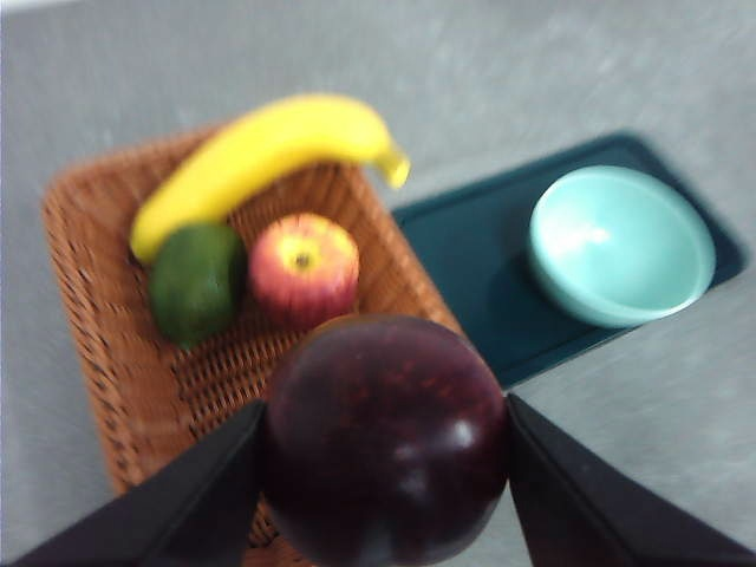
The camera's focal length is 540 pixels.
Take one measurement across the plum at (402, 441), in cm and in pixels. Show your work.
True size ≈ 4.8 cm
Edges: (265, 441), (506, 441)
Size in pixels = 506 − 265 = 241 px
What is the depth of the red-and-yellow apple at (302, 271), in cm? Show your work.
True size ≈ 6.5 cm
Edges: (248, 271), (358, 271)
Size in pixels = 358 − 248 = 110 px
Distance from the camera = focal length × true size ÷ size in pixels = 540 × 6.5 ÷ 110 = 31.9 cm
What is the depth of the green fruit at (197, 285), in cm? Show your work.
True size ≈ 7.3 cm
Edges: (197, 223), (197, 341)
Size in pixels = 341 − 223 = 118 px
Distance from the camera = focal length × true size ÷ size in pixels = 540 × 7.3 ÷ 118 = 33.4 cm
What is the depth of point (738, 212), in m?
0.475
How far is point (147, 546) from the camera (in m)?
0.071
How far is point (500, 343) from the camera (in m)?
0.386
